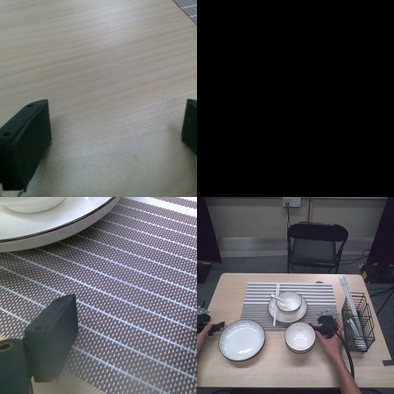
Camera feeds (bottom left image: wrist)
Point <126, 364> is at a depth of 9.5 cm.
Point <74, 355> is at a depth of 10.2 cm.
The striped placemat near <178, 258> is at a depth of 12.5 cm.
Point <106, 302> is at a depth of 11.5 cm.
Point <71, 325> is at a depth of 8.1 cm.
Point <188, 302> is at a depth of 10.8 cm.
